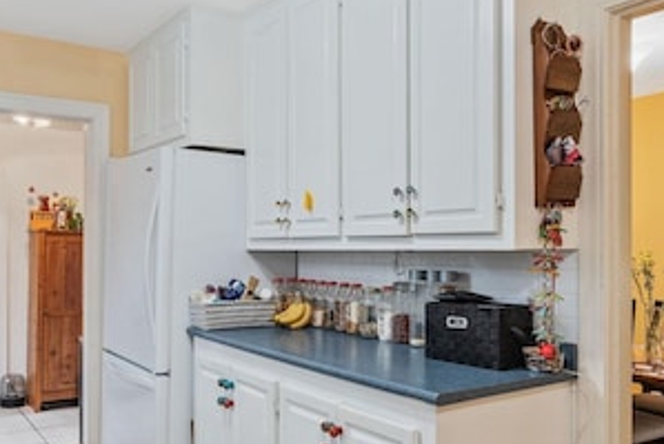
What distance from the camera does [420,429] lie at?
1.70 m

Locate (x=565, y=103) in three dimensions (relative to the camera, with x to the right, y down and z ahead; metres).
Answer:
(0.67, -0.34, 1.94)

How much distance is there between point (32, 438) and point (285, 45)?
2.99 m

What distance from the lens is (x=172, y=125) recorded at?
123 inches

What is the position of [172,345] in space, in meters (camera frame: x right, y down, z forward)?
(-0.72, 0.56, 2.86)

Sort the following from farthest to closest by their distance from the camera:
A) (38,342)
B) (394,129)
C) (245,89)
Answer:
1. (38,342)
2. (245,89)
3. (394,129)

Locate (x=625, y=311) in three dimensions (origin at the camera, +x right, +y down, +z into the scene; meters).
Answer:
(0.87, 0.27, 1.97)

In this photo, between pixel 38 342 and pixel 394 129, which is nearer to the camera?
pixel 394 129

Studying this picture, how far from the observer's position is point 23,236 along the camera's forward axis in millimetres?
5147

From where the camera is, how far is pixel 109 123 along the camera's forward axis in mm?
3572

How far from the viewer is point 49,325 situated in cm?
475

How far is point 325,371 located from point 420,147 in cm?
79

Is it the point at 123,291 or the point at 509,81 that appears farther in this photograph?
the point at 123,291

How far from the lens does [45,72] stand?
11.1 ft

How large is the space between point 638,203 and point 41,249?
4.34m

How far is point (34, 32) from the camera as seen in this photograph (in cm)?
331

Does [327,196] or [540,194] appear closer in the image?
[540,194]

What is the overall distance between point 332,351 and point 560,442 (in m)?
0.79

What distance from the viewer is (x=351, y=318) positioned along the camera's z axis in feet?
9.15

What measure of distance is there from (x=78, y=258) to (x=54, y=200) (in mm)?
488

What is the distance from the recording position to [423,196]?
2.13 metres

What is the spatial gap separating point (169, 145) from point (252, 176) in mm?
450

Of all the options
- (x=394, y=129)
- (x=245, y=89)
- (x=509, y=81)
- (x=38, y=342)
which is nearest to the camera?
(x=509, y=81)
